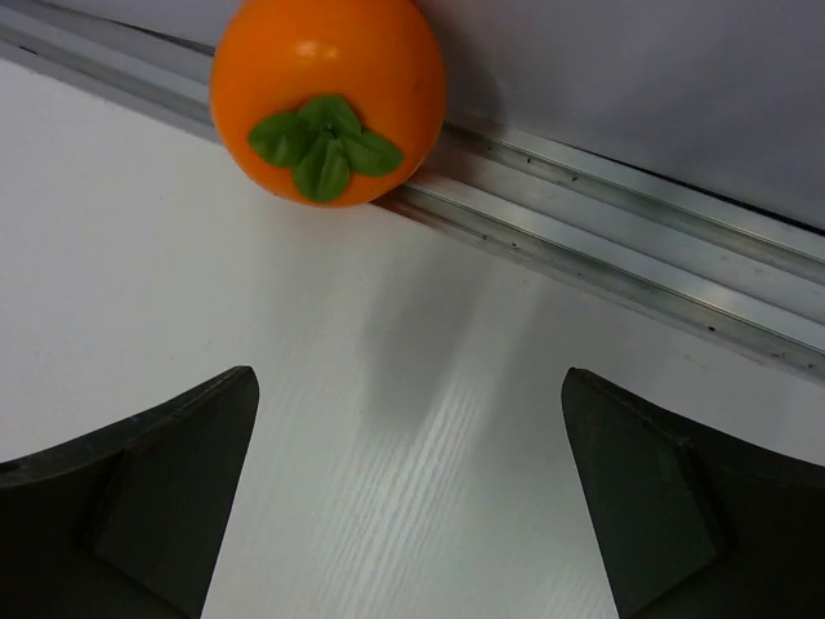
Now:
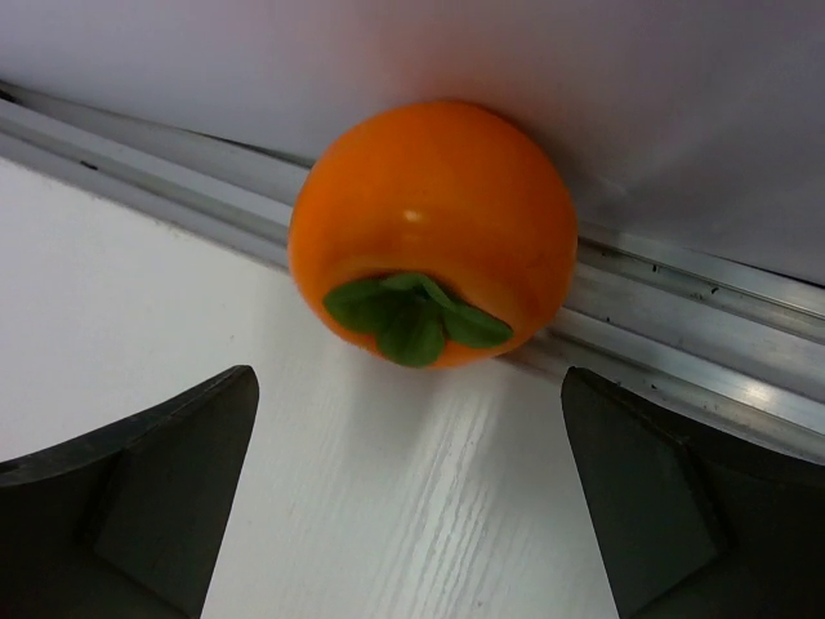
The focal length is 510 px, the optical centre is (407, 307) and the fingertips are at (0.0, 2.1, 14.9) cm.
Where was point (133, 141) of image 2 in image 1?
[68, 27]
